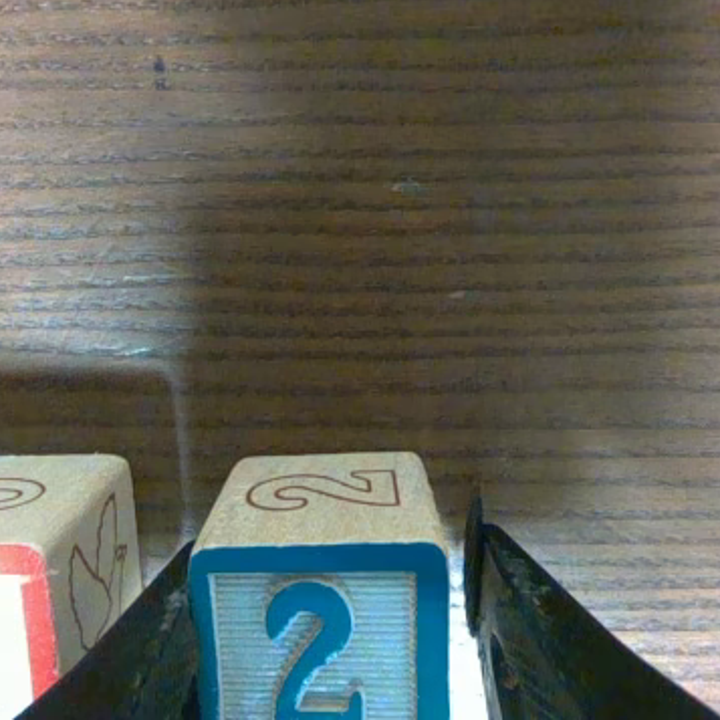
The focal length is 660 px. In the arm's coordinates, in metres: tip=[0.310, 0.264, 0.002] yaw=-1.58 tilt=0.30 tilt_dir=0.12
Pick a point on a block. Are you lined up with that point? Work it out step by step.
Block: pixel (321, 559)
Where the gripper would land: (329, 594)
Gap right in the picture ≈ 0.000 m
Gap up in the picture ≈ 0.014 m
Picture right, in the arm's axes = (cos(yaw), sin(yaw)) = (cos(-1.58), sin(-1.58)) = (-0.009, -1.000)
Picture up, in the arm's axes = (-sin(yaw), cos(yaw)) = (1.000, -0.009)
Move = gap right × picture right + gap up × picture up = 0.000 × (-0.009, -1.000) + 0.014 × (1.000, -0.009) = (0.014, 0.000) m
Target = tip + move = (0.310, 0.264) + (0.014, 0.000) = (0.324, 0.264) m
Distance to move = √(0.014² + 0.000²) = 0.014 m
Lined up (within 0.02 m)? 0.014 < 0.02, so yes
